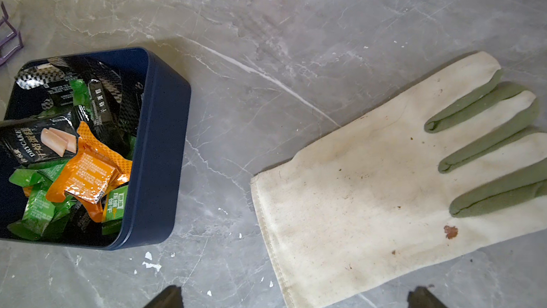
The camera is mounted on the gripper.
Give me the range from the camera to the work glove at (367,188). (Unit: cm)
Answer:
About 21.7 cm from the camera.
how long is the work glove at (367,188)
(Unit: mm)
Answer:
My estimate is 250 mm.
